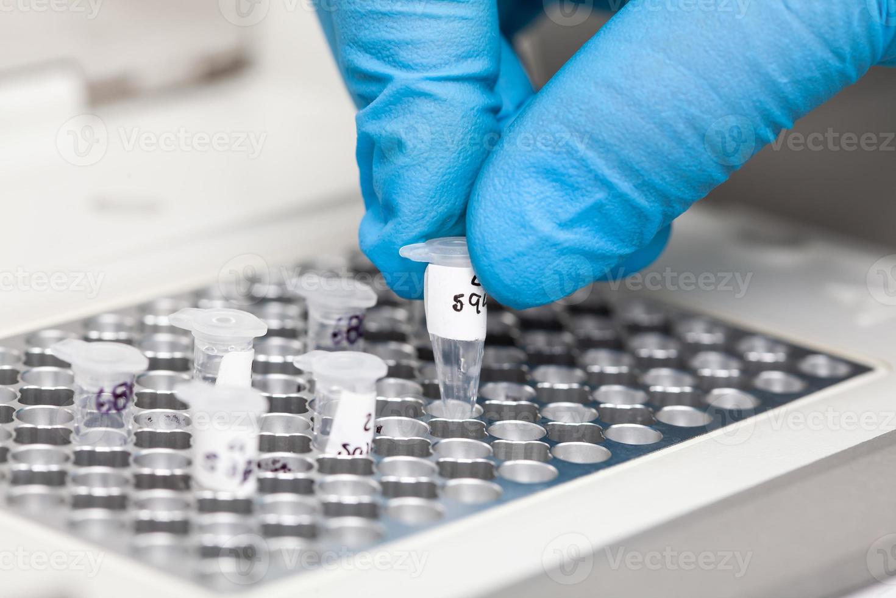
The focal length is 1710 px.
Give me the depth of the frosted tube label @ 455,303. Measure in meters.
0.194

Relative to the camera, is the surface at 659,346 nearer than the clear plastic tube cap @ 219,323? Return a boolean.
false

distance camera the microcentrifuge tube @ 453,319
Measure in meters.
0.194

Tell me which of the surface at 280,286 and the surface at 30,501 sits nearer to the lens.
surface at 30,501

Where along the depth axis is the surface at 615,399, counting from the camera, in meters?
0.205

dist the clear plastic tube cap @ 219,323 to the surface at 30,501, in meters?
0.031

